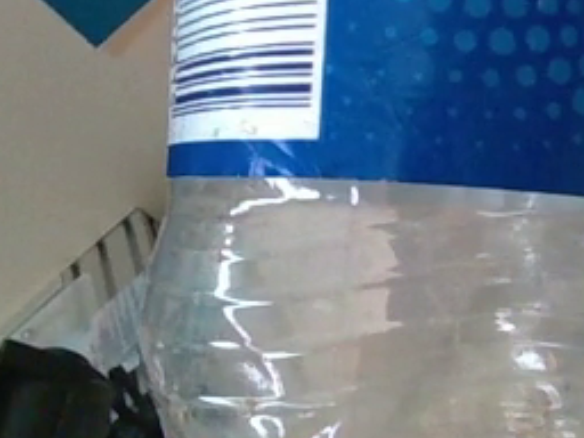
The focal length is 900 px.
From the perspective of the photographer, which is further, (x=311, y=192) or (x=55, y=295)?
(x=55, y=295)

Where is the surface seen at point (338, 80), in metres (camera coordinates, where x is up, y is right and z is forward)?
(0.011, 0.004, 0.071)

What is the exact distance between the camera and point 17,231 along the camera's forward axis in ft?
2.539

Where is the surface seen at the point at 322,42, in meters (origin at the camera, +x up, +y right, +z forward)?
(0.014, 0.003, 0.072)

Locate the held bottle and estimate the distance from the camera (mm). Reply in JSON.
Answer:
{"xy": [411, 117], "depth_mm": 70}

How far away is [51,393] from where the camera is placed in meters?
0.464

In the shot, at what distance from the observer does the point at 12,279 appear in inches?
31.41

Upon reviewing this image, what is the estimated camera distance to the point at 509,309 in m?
0.070

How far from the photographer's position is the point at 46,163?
2.451 feet

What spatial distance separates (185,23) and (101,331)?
0.619 metres

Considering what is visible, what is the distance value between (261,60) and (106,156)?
2.298 feet

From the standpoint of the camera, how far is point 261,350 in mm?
74

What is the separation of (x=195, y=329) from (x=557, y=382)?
0.101 ft

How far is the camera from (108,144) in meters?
0.754

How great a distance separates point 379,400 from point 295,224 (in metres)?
0.016

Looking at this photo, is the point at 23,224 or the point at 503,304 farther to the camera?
the point at 23,224

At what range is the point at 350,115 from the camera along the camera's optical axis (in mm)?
71
